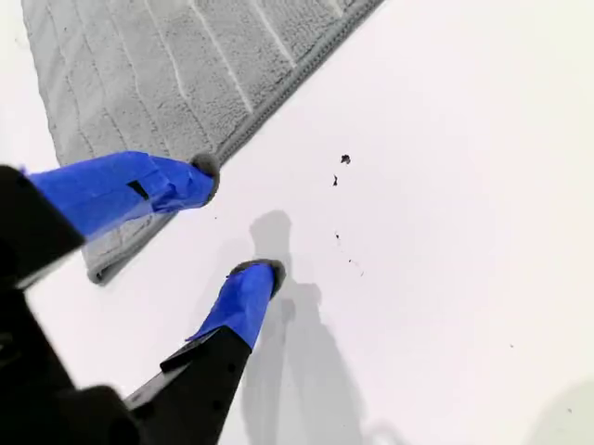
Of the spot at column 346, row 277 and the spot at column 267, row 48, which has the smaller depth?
spot at column 346, row 277
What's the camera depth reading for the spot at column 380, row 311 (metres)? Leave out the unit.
0.133
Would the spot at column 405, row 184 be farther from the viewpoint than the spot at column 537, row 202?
yep
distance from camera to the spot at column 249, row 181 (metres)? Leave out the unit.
0.175
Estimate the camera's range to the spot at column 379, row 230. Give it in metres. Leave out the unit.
0.137
